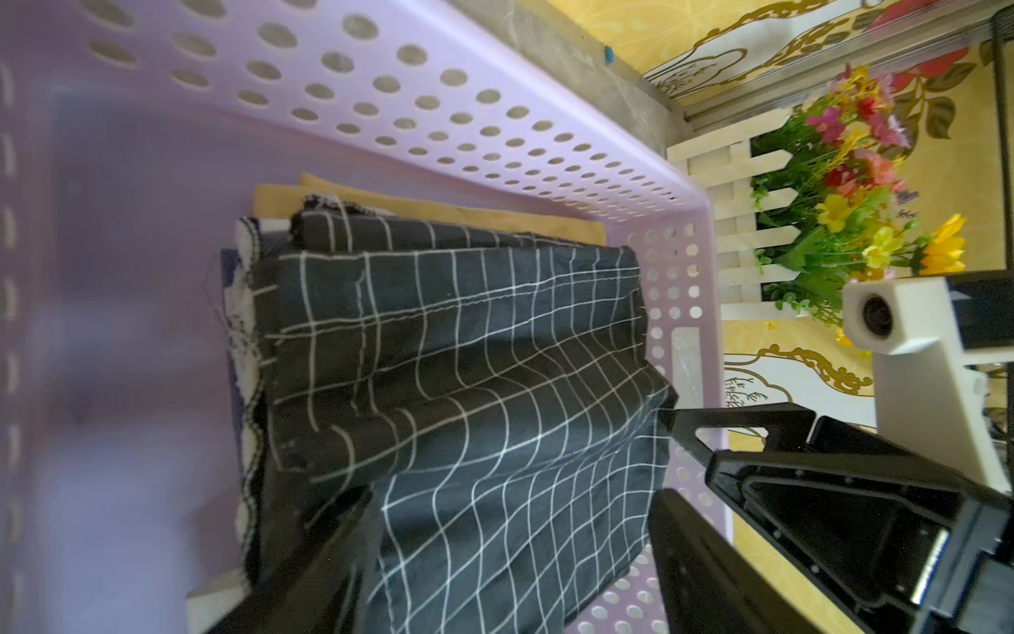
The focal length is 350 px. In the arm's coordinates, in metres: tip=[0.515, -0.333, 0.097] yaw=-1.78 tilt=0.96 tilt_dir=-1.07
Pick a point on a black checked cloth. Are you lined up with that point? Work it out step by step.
Black checked cloth: at (462, 388)
Where the gripper would land if lowered vertically: (455, 484)
Offset right in the picture ~ 0.007 m
Offset up in the picture ~ 0.027 m
Picture right, in the arm's axes = (cos(yaw), sin(yaw)) = (cos(-1.78), sin(-1.78)) = (-0.208, -0.978)
Picture up, in the arm's axes = (-sin(yaw), cos(yaw)) = (0.978, -0.208)
Move = offset right * picture right + offset up * picture up = 0.007 * (-0.208, -0.978) + 0.027 * (0.978, -0.208) = (0.025, -0.012) m
Goal = tip + move = (0.515, -0.333) + (0.025, -0.012) = (0.540, -0.345) m
Length of the move = sqrt(0.025**2 + (-0.012)**2) = 0.028 m
Lined up (within 0.02 m)? 0.028 >= 0.02, so no
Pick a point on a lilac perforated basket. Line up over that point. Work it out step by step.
Lilac perforated basket: at (167, 104)
Where the gripper would land if lowered vertically: (455, 484)
Offset right in the picture ~ -0.070 m
Offset up in the picture ~ 0.108 m
Picture right, in the arm's axes = (cos(yaw), sin(yaw)) = (cos(-1.78), sin(-1.78)) = (-0.208, -0.978)
Picture up, in the arm's axes = (-sin(yaw), cos(yaw)) = (0.978, -0.208)
Move = offset right * picture right + offset up * picture up = -0.070 * (-0.208, -0.978) + 0.108 * (0.978, -0.208) = (0.120, 0.046) m
Goal = tip + move = (0.515, -0.333) + (0.120, 0.046) = (0.635, -0.287) m
Length of the move = sqrt(0.120**2 + 0.046**2) = 0.129 m
Already lined up (within 0.02 m)? 0.129 >= 0.02, so no
